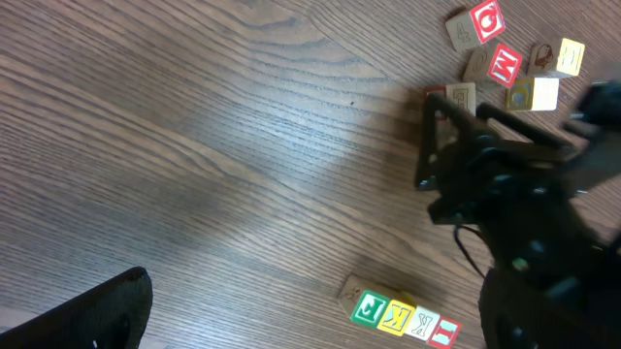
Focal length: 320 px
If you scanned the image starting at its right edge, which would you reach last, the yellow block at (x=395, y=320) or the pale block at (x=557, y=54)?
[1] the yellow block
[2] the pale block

[1] the yellow block

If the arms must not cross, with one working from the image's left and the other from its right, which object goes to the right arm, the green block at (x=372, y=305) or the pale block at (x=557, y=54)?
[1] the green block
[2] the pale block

[2] the pale block

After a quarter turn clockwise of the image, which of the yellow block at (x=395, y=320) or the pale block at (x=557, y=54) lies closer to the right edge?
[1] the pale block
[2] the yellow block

[1] the pale block

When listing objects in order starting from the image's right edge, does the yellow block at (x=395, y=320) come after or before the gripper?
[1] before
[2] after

[1] before

